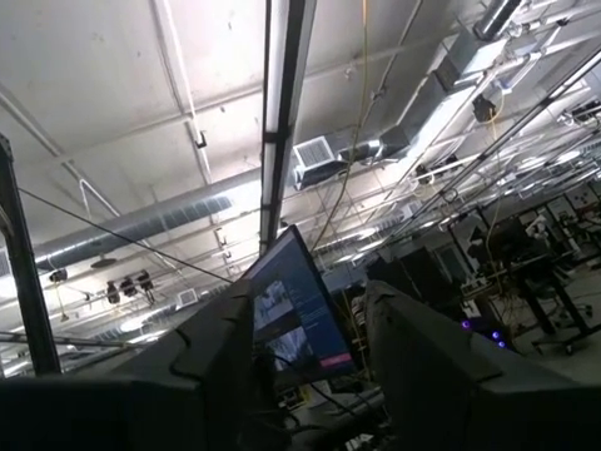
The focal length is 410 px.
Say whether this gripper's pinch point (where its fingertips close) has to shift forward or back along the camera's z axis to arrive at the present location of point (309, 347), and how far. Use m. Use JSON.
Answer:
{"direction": "forward", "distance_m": 1.114}

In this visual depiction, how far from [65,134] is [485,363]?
3133 mm

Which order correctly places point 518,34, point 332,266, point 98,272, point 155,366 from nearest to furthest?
point 155,366 < point 518,34 < point 98,272 < point 332,266

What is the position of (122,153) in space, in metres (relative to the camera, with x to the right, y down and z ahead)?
(-1.394, -0.561, 3.048)

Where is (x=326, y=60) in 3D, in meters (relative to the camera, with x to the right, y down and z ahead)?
(0.183, -1.225, 3.016)

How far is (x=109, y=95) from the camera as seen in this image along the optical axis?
251.7cm

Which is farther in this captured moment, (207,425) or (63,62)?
(63,62)

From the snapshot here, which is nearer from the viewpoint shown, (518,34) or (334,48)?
(334,48)

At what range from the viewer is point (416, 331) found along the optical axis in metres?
0.08

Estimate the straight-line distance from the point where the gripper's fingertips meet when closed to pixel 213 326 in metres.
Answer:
0.04

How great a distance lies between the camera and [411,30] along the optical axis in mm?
3086

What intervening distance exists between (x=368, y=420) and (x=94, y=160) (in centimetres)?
276.4

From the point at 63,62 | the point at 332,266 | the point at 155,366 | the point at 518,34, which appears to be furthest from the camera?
the point at 332,266

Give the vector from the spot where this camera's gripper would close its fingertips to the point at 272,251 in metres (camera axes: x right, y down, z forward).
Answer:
(-0.098, 0.064, 1.199)

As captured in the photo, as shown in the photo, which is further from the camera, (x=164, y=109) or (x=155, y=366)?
(x=164, y=109)

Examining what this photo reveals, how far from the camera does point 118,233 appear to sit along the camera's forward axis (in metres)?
3.48

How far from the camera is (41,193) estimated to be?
3.06 meters

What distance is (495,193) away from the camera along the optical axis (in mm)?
5330

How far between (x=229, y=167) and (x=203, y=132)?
0.64 m

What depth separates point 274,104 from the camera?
2214mm

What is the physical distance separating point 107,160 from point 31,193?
2.115 ft

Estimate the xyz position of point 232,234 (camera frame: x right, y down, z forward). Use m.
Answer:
(-0.886, 0.119, 5.130)

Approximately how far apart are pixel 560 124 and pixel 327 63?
369.4 cm

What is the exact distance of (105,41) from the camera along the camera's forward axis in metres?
2.17

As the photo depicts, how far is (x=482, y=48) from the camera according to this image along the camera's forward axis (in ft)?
10.16

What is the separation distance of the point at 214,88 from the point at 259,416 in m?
2.56

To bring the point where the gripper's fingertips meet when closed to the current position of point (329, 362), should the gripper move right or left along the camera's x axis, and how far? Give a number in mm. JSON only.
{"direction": "right", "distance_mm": 78}
